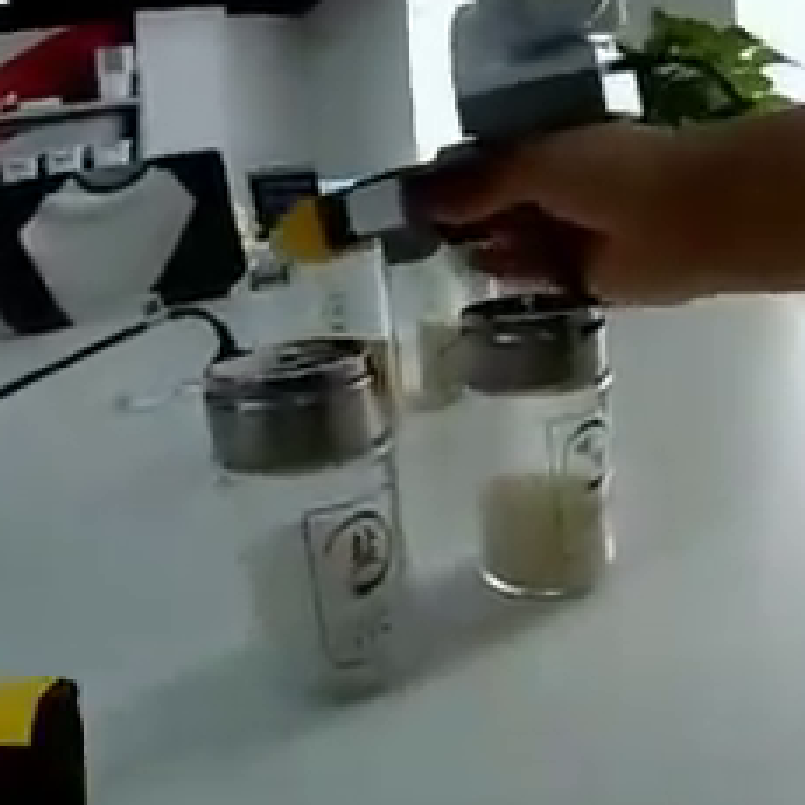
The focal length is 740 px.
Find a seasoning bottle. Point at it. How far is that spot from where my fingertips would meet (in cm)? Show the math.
Where the fingertips would meet: pixel (475, 648), depth ≈ 12.4 cm
Seasoning bottle: pixel (299, 418), depth ≈ 15.9 cm
Ahead = object depth - fingertip depth = 15.9 - 12.4 = 3.5 cm
Right of the fingertips ≈ -4.0 cm
Down from the fingertips ≈ -3.9 cm
Straight-line distance = sqrt(ahead^2 + right^2 + down^2) = sqrt(3.5^2 + (-4.0)^2 + (-3.9)^2) = 6.6 cm
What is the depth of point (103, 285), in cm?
106.3
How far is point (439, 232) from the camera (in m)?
0.312
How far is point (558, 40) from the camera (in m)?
0.267
